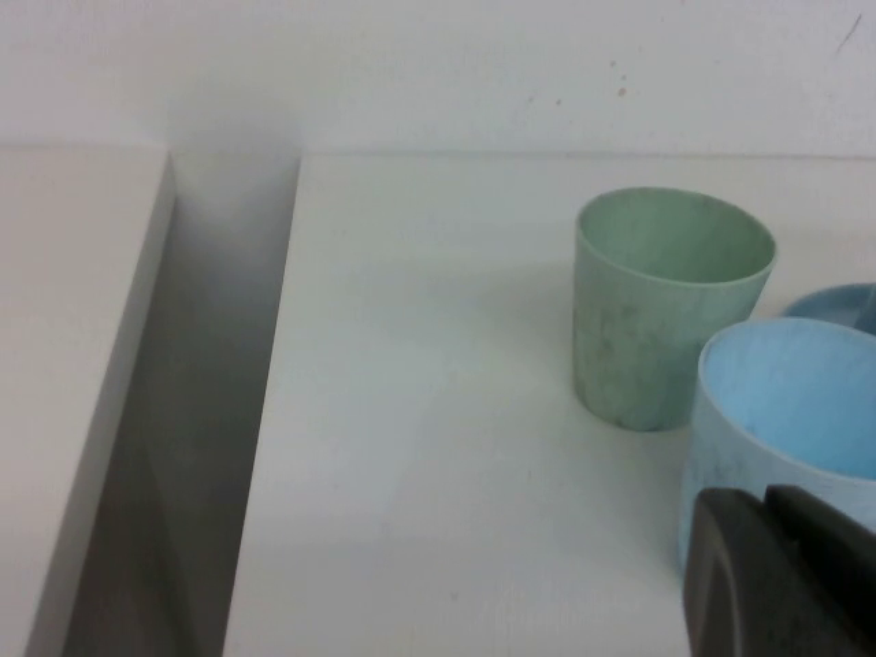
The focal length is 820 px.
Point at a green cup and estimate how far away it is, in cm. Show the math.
Location: (674, 263)
Opposite edges: (671, 427), (677, 190)
Size in pixels = sqrt((677 - 671)^2 + (427 - 190)^2) = 237 px
Real size ≈ 10.6 cm
Distance = focal length * real size / size in pixels = 820 * 10.6 / 237 = 36.7 cm
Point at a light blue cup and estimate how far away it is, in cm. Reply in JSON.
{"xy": [786, 386], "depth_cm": 30.6}
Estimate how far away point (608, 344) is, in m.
0.345
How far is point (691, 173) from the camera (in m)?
0.612
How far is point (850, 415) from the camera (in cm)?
30.0
